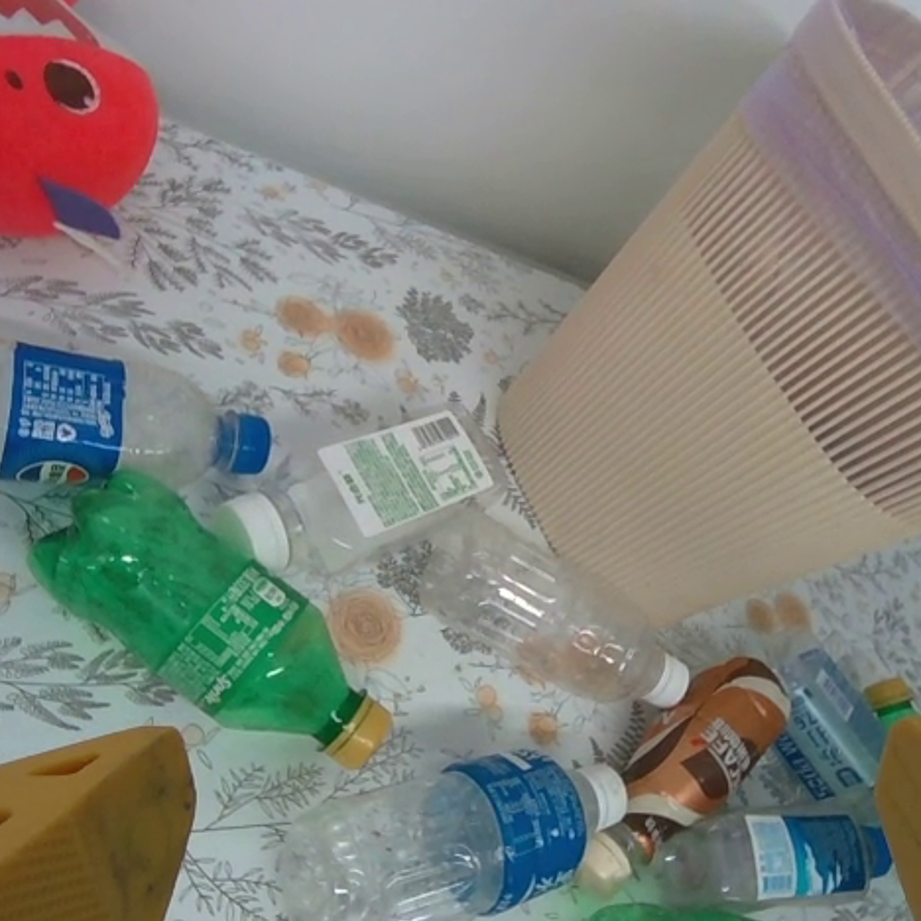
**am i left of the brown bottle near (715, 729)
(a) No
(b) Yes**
(b) Yes

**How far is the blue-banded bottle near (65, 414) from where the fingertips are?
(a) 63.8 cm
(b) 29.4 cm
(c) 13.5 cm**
(b) 29.4 cm

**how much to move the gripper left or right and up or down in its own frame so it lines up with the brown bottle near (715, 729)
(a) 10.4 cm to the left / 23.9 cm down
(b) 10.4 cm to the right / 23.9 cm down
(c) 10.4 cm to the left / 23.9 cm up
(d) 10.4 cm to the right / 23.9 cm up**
(b) 10.4 cm to the right / 23.9 cm down

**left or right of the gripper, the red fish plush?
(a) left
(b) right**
(a) left

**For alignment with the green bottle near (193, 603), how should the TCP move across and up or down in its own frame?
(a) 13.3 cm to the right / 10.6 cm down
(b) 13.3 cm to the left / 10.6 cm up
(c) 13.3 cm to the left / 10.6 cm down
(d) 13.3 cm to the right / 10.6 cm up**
(c) 13.3 cm to the left / 10.6 cm down

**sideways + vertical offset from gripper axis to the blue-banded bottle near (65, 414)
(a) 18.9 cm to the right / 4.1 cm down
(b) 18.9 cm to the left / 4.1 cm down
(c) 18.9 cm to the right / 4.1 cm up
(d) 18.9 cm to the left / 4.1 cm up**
(b) 18.9 cm to the left / 4.1 cm down

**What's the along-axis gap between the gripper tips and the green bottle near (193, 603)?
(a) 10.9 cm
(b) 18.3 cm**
(b) 18.3 cm

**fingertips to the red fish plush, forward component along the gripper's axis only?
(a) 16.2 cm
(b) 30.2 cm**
(b) 30.2 cm

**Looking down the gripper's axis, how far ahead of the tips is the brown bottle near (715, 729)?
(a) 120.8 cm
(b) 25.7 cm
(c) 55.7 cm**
(b) 25.7 cm

